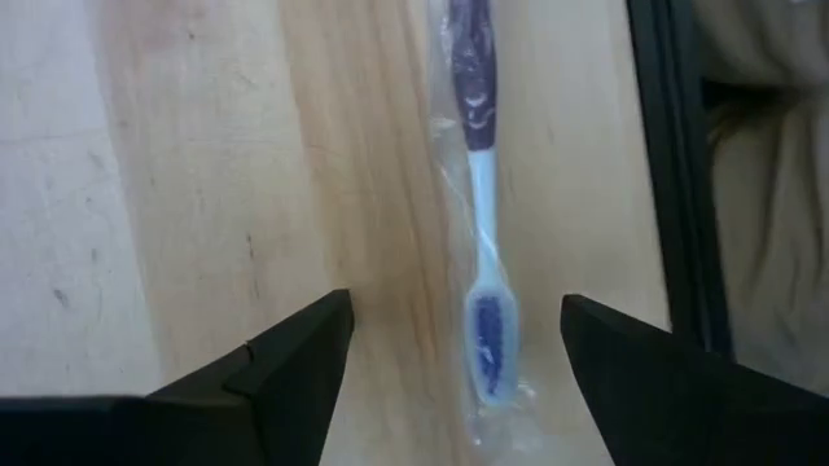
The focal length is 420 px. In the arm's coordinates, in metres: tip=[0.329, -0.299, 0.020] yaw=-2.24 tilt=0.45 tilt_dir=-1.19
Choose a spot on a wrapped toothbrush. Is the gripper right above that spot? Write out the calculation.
Wrapped toothbrush: at (482, 246)
Where the gripper would land: (449, 307)
Gap right in the picture ≈ 0.008 m
Gap up in the picture ≈ 0.017 m
Picture right, in the arm's axes = (cos(yaw), sin(yaw)) = (cos(-2.24), sin(-2.24)) = (-0.620, -0.784)
Picture up, in the arm's axes = (-sin(yaw), cos(yaw)) = (0.784, -0.620)
Move = gap right × picture right + gap up × picture up = 0.008 × (-0.620, -0.784) + 0.017 × (0.784, -0.620) = (0.008, -0.017) m
New position = tip + move = (0.329, -0.299) + (0.008, -0.017) = (0.337, -0.316) m
Length of the move = √(0.008² + (-0.017)²) = 0.019 m
Lined up (within 0.02 m)? 0.019 < 0.02, so yes
